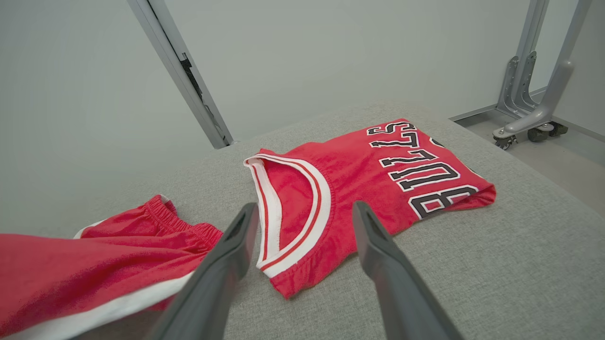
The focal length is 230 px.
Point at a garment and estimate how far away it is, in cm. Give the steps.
Position in the image: (383, 165)
Edge pixels: (261, 229), (442, 145)
Size in the image = sqrt((442 - 261)**2 + (229 - 145)**2) = 200 px
Real size ~ 21.5 cm
Distance = focal length * real size / size in the image = 230 * 21.5 / 200 = 24.7 cm
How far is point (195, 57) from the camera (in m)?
0.583
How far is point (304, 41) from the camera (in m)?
0.610
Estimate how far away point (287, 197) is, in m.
0.245
